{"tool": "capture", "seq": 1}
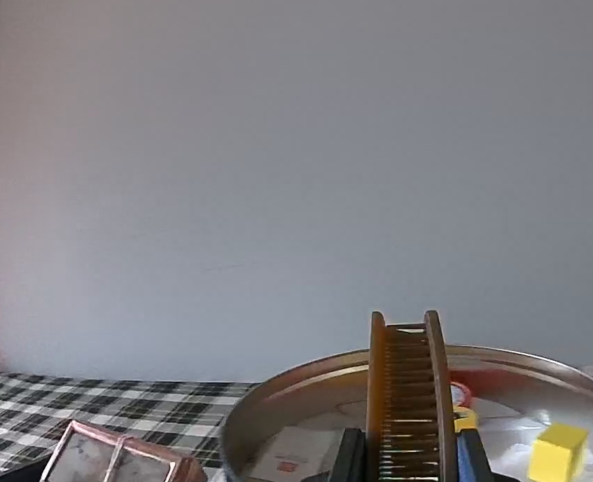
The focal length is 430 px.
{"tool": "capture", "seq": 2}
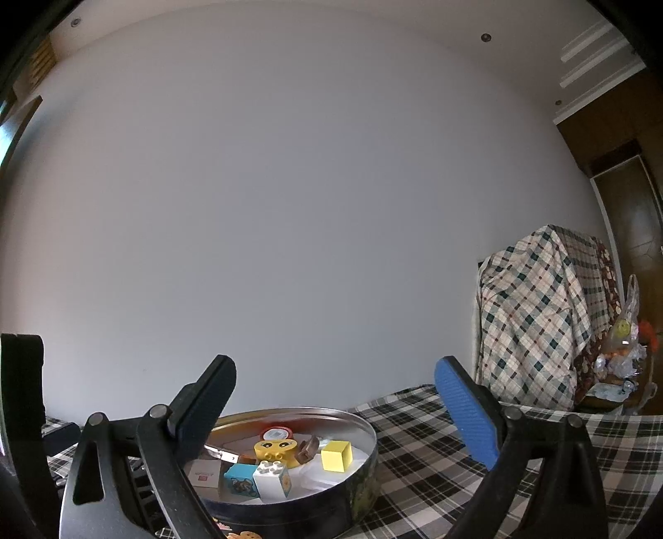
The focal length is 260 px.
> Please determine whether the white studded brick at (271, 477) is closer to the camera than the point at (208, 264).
Yes
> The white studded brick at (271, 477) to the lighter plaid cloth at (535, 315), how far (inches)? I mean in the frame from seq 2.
The 3D distance between the white studded brick at (271, 477) and the lighter plaid cloth at (535, 315) comes to 27.6 inches.
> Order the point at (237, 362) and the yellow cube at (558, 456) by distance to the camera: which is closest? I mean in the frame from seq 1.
When the point at (237, 362) and the yellow cube at (558, 456) are compared by distance to the camera, the closer is the yellow cube at (558, 456).
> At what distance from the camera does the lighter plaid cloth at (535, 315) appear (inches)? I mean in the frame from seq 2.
From where the picture was taken, the lighter plaid cloth at (535, 315) is about 20.8 inches away.
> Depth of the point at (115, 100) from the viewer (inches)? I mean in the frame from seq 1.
The point at (115, 100) has a depth from the camera of 20.8 inches.
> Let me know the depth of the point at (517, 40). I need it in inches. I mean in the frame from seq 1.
The point at (517, 40) has a depth from the camera of 15.4 inches.
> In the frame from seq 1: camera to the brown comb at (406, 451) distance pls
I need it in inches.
The brown comb at (406, 451) appears at a camera distance of 3.9 inches.
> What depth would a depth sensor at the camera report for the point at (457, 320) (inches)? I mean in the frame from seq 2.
The photo places the point at (457, 320) at a depth of 24.4 inches.
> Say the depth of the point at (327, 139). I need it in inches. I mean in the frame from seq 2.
Measured from the camera, the point at (327, 139) is 22.2 inches away.
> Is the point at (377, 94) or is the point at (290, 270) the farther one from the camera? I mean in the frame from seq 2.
Of the point at (377, 94) and the point at (290, 270), the one with the larger depth is the point at (377, 94).
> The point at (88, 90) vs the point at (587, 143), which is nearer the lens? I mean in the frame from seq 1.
Looking at the point at (88, 90) and the point at (587, 143), the camera sits closer to the point at (587, 143).
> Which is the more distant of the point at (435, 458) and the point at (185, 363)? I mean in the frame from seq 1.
Of the pair the point at (435, 458) and the point at (185, 363), the one farther out is the point at (185, 363).
